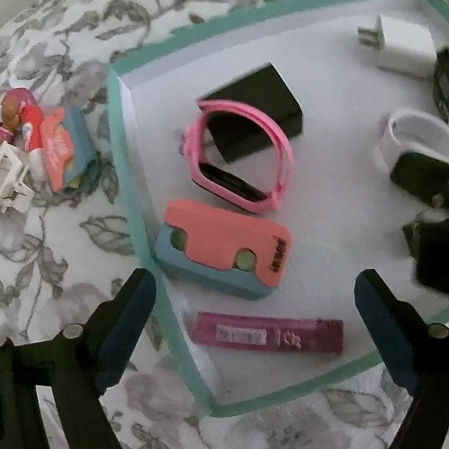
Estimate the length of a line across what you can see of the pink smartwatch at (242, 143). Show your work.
True size ~ 4.9 cm
Endpoints: (217, 195), (259, 110)
Size in the image = sqrt((259 - 217)**2 + (195 - 110)**2) = 95 px
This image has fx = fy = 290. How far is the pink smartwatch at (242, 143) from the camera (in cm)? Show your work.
Distance = focal length * true size / size in the image = 290 * 4.9 / 95 = 15.0 cm
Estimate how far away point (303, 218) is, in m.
0.164
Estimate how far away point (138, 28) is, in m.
0.222
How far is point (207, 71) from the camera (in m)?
0.198
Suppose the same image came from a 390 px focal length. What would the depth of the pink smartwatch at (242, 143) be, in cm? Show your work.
Distance = focal length * true size / size in the image = 390 * 4.9 / 95 = 20.1 cm
